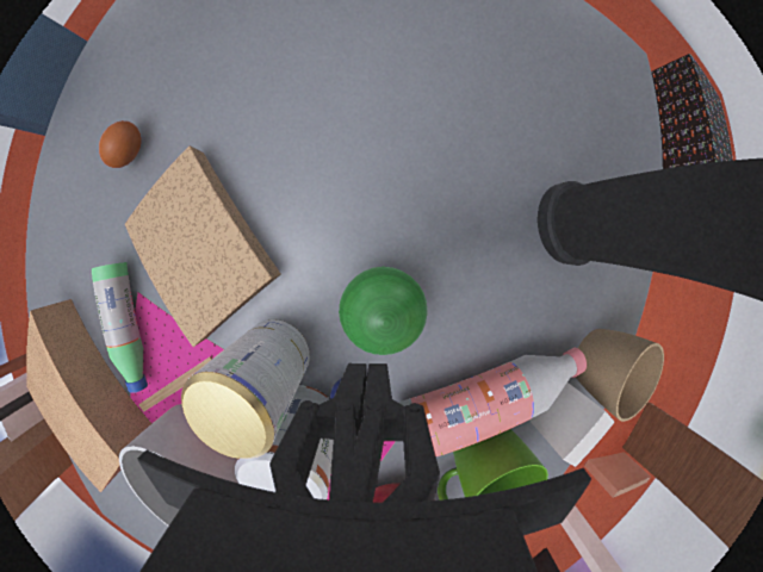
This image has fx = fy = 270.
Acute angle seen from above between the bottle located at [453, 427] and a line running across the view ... 17 degrees
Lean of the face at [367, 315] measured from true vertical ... 67 degrees
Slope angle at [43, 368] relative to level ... 0 degrees
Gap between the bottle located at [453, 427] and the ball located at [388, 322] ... 5.9 cm
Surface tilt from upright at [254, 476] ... 90 degrees
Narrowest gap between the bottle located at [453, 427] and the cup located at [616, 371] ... 1.5 cm
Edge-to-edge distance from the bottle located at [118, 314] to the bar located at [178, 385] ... 1.8 cm
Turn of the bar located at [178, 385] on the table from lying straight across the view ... 30 degrees
